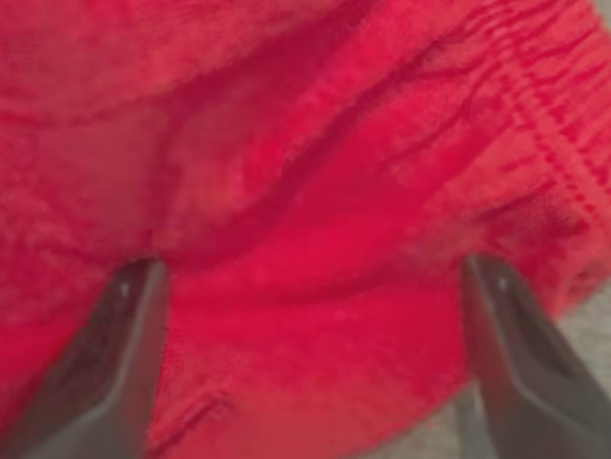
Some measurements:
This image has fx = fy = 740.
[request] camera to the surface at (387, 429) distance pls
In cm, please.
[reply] 10.5 cm
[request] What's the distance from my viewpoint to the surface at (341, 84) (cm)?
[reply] 10.2 cm
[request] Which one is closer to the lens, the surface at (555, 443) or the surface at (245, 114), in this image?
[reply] the surface at (555, 443)
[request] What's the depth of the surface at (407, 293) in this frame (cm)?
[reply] 10.8 cm
